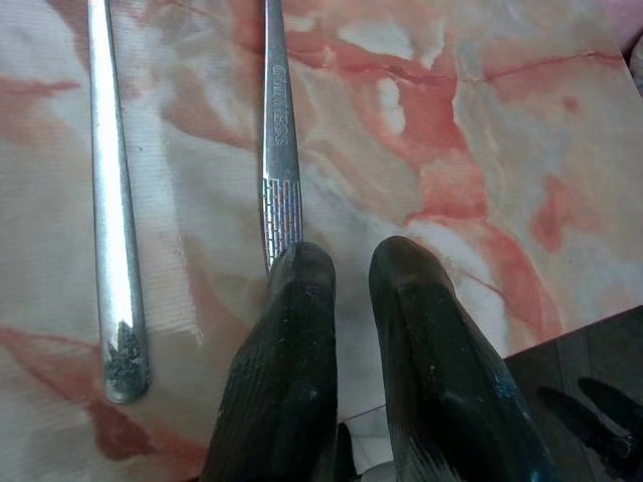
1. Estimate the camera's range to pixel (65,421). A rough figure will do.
9 cm
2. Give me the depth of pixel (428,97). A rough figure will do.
16 cm
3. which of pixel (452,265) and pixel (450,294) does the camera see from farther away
pixel (452,265)
